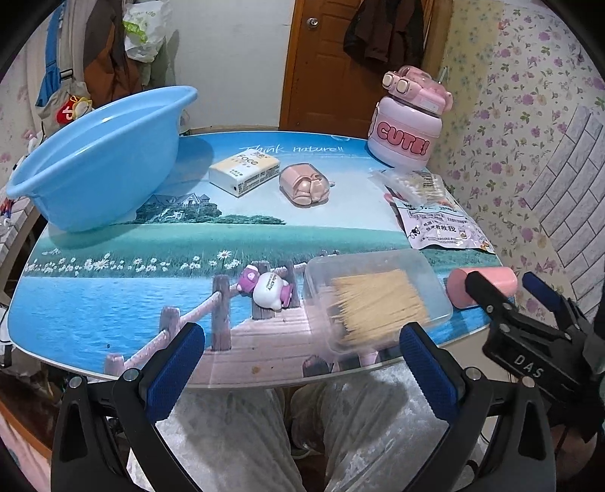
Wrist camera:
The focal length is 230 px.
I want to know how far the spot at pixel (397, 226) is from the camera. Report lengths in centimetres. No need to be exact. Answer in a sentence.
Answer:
The estimated depth of the spot at pixel (397, 226) from the camera is 22 centimetres.
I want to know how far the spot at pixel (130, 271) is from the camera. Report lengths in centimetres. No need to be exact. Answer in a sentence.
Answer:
The estimated depth of the spot at pixel (130, 271) from the camera is 15 centimetres.
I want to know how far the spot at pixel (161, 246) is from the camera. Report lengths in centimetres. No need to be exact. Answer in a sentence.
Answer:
The estimated depth of the spot at pixel (161, 246) from the camera is 17 centimetres.
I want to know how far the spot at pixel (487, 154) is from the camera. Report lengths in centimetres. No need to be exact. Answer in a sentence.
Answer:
The estimated depth of the spot at pixel (487, 154) from the camera is 83 centimetres.
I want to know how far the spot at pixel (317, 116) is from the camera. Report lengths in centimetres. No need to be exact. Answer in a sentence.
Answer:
The estimated depth of the spot at pixel (317, 116) from the camera is 142 centimetres.
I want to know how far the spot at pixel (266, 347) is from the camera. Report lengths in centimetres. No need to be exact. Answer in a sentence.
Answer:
The estimated depth of the spot at pixel (266, 347) from the camera is 13 centimetres.
